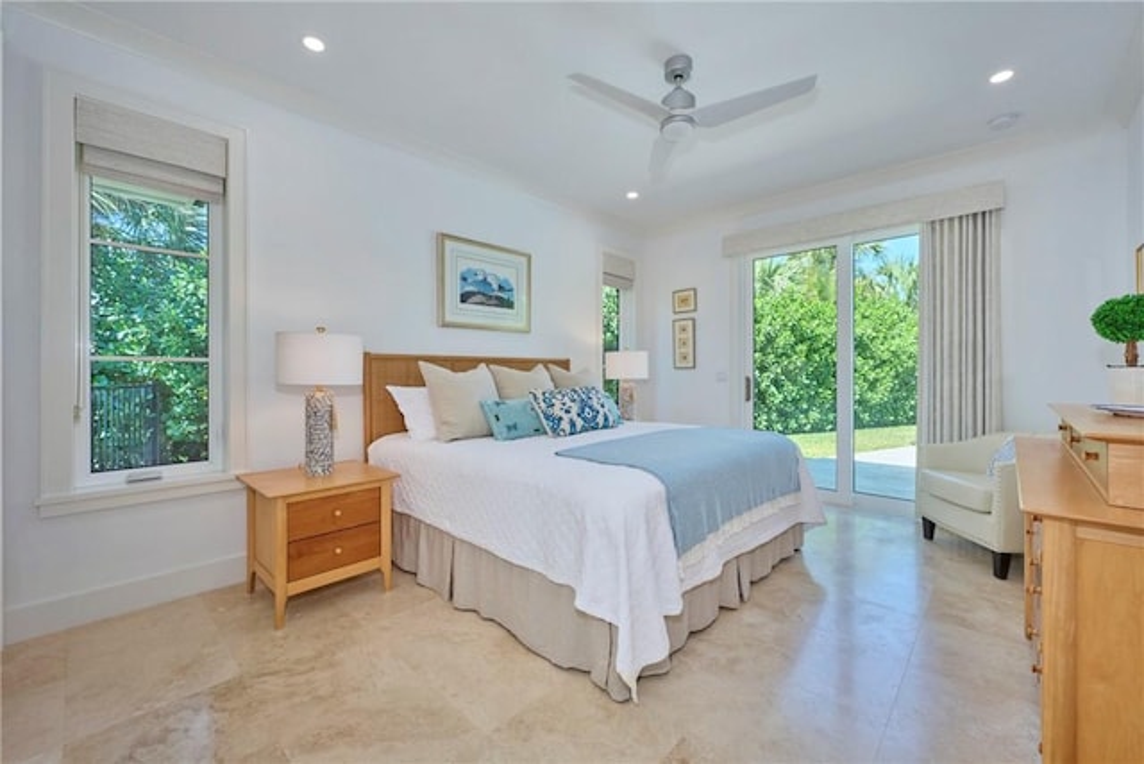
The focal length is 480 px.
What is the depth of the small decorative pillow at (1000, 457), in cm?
281.5
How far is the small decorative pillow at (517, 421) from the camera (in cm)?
294.5
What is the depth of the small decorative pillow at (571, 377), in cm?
376.0
